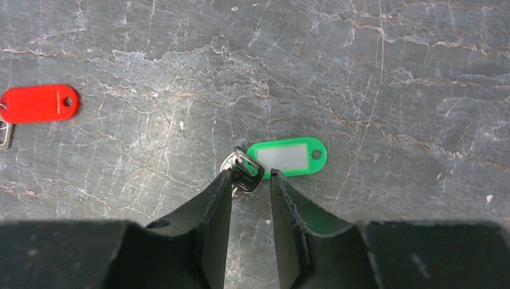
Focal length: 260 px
Centering the tool tip on the red key calls for a sideways translation of 12.6 cm left.
